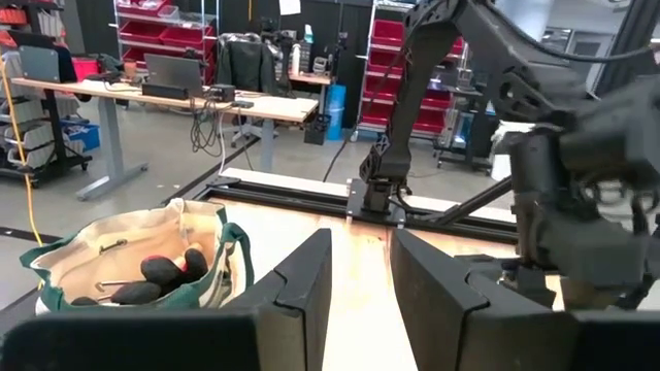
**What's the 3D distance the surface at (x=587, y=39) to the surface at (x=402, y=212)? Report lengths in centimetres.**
509.5 centimetres

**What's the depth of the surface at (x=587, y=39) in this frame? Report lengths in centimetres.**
424.0 centimetres

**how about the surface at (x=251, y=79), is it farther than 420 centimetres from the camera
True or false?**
False

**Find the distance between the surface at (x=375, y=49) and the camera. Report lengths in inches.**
155.8 inches

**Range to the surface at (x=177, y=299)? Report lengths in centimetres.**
25.5 centimetres

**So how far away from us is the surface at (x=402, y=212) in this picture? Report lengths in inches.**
28.4 inches

